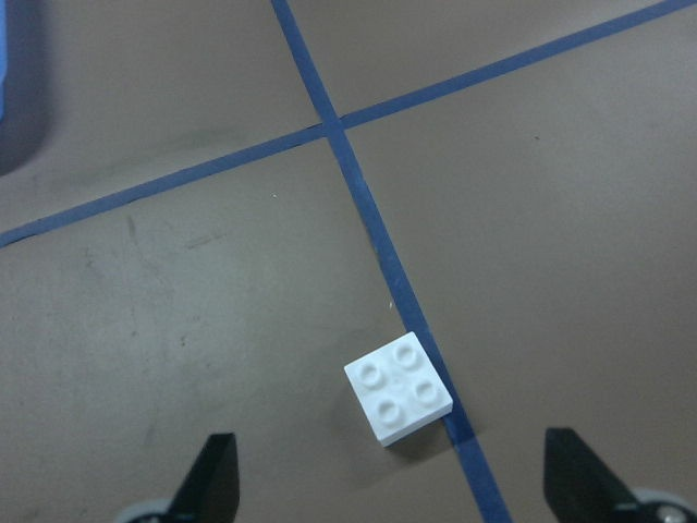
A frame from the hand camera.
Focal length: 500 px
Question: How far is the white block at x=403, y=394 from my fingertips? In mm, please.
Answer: 33 mm

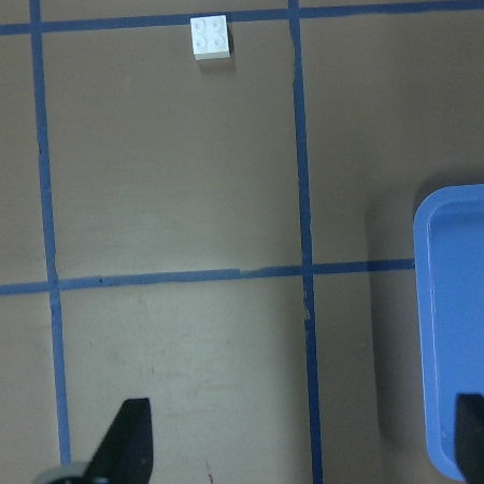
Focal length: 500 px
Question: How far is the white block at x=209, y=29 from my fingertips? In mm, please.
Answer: 380 mm

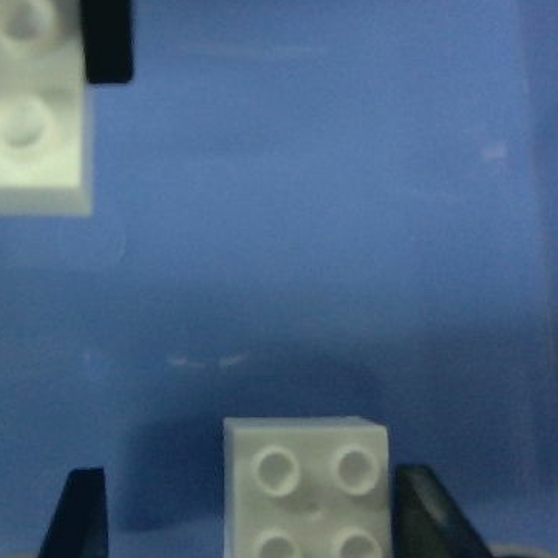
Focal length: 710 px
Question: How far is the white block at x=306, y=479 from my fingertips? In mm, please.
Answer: 24 mm

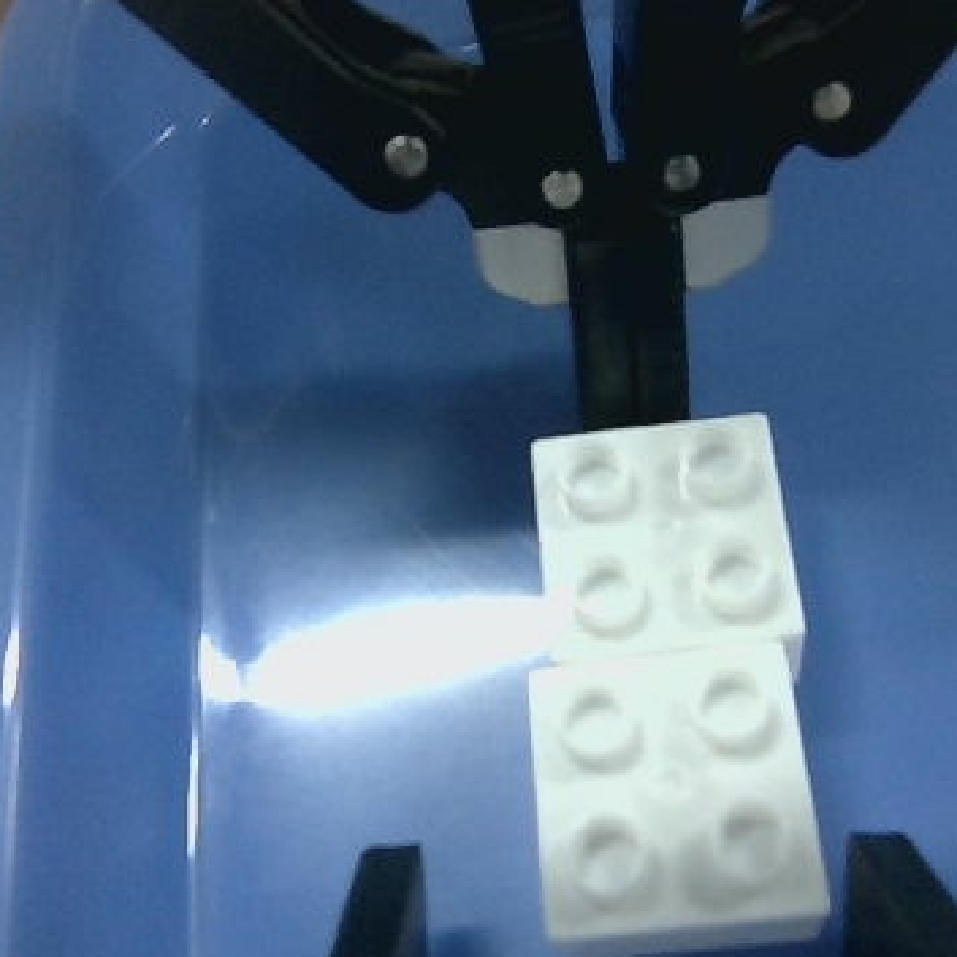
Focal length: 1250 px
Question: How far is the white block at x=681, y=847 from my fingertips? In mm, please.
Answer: 23 mm

